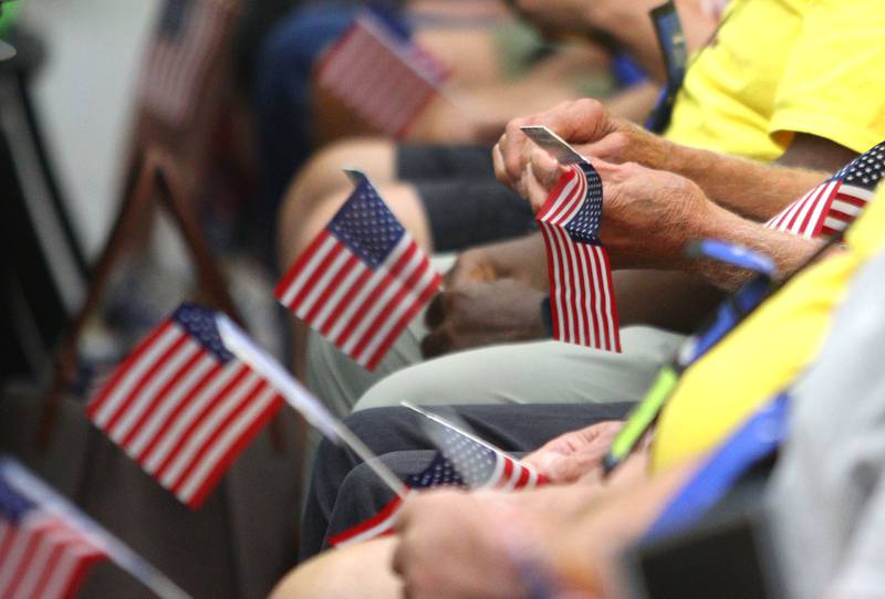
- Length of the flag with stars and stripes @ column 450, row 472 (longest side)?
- Roughly 0.15 metres at its longest.
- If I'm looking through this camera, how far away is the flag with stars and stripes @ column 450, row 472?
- Its depth is about 1.56 metres.
